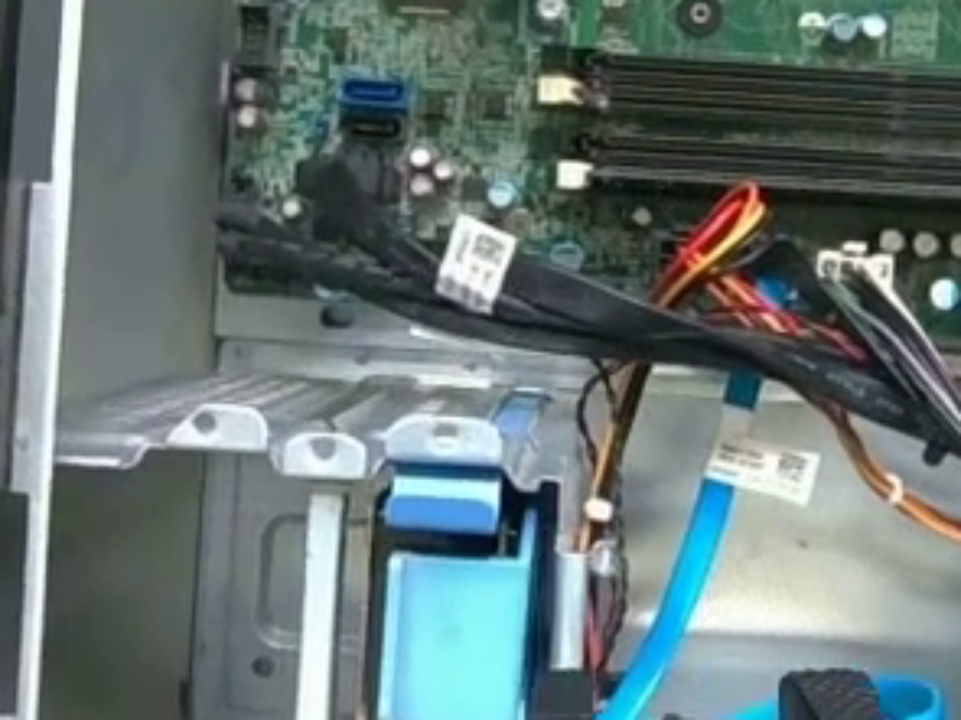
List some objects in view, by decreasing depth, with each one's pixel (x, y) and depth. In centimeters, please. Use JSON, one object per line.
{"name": "yellow cable", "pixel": [630, 386], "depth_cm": 28.5}
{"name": "blue plastic latch", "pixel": [418, 500], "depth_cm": 18.9}

